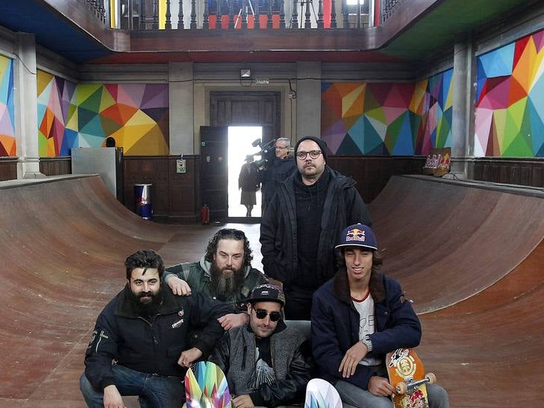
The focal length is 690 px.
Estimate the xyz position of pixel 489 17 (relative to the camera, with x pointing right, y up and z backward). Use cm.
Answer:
(281, 241, -922)

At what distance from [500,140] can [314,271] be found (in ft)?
21.7

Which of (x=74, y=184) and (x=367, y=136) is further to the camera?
(x=367, y=136)

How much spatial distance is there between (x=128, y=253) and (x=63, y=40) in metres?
4.20

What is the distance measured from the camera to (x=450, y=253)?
7146 mm

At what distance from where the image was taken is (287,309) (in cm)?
351

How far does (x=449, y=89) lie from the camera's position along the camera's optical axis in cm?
1147

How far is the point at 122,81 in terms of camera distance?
1391 cm

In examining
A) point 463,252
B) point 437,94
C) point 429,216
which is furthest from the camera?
point 437,94

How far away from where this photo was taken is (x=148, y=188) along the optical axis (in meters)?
13.9

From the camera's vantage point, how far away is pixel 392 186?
12514 mm

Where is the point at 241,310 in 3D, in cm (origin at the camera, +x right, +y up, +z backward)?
(-15, -50, -321)

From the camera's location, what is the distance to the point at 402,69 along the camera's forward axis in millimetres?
13913

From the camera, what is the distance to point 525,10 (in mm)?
8418

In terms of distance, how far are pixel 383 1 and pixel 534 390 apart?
977cm

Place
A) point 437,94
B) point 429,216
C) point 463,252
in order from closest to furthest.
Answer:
point 463,252
point 429,216
point 437,94

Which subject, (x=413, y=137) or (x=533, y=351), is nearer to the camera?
(x=533, y=351)

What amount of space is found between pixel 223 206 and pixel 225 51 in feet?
11.6

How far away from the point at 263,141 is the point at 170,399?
11218mm

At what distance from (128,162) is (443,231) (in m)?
7.87

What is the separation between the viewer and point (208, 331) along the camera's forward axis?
305 centimetres

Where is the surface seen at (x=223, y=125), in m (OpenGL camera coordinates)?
(-1.00, 1.60, -14.15)
